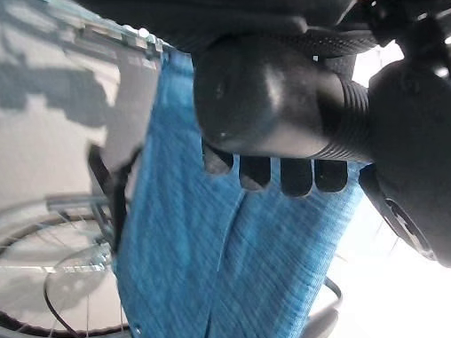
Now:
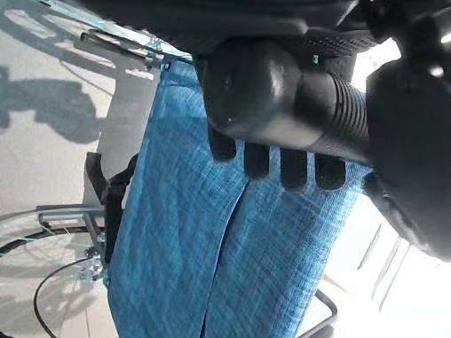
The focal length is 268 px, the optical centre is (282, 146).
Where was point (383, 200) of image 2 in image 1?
on the gripper
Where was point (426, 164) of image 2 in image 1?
on the gripper
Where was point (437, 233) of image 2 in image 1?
on the gripper
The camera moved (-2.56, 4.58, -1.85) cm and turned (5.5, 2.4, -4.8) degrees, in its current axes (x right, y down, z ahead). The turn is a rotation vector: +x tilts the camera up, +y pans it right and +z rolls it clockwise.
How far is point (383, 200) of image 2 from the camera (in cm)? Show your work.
Match in image 1: it moves with the camera, so can't triangulate
Estimated depth ≈ 8.6 cm
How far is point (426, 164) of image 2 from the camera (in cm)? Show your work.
Match in image 1: it moves with the camera, so can't triangulate
Estimated depth ≈ 6.6 cm
